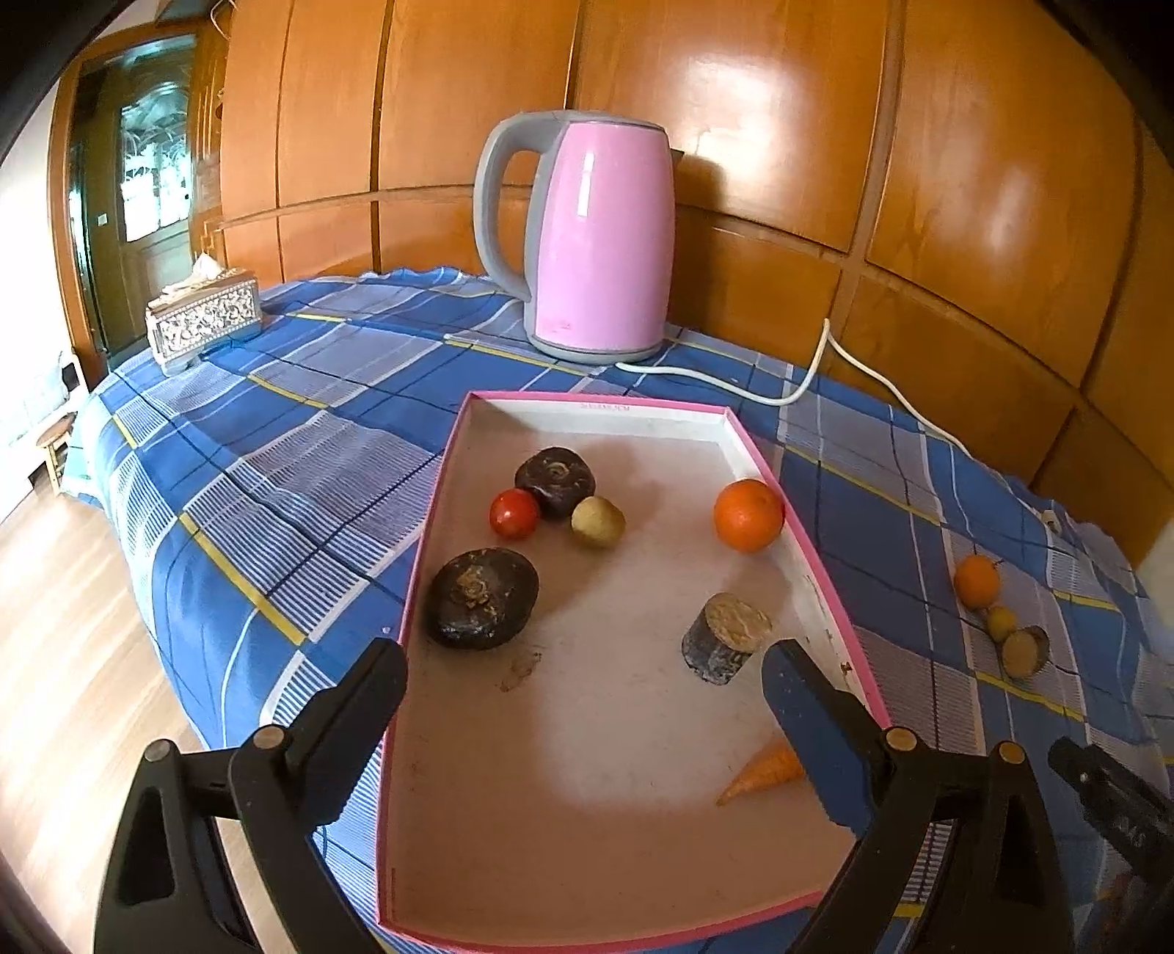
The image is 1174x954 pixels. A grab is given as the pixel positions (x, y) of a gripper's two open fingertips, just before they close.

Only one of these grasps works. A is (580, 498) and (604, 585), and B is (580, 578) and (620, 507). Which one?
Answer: B

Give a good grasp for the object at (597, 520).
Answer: [[561, 548], [630, 529]]

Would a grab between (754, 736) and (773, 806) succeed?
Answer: Yes

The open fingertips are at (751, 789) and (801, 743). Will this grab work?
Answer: No

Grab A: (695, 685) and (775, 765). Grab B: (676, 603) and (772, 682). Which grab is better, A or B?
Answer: B

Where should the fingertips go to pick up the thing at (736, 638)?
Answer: [[672, 616], [770, 674]]

